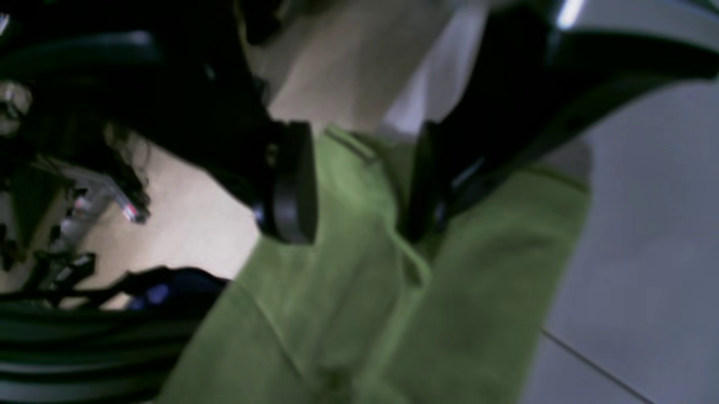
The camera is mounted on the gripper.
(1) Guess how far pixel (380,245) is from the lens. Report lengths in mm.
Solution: Roughly 148 mm.
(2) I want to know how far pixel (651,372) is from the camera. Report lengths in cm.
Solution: Roughly 10.3 cm.
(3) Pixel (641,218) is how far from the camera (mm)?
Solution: Roughly 121 mm.
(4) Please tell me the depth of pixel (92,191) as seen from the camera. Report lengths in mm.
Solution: Roughly 1455 mm.
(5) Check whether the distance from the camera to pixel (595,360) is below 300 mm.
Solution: Yep.
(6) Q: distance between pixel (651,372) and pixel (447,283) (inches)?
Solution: Roughly 2.9 in.
